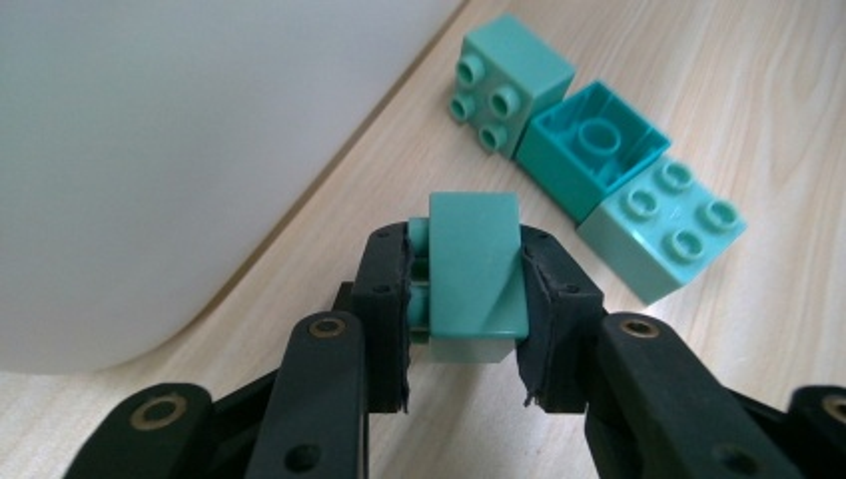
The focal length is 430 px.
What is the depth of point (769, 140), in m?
0.166
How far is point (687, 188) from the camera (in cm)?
12.8
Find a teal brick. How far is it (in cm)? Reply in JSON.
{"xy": [661, 226], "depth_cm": 12.2}
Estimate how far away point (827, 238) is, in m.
0.148
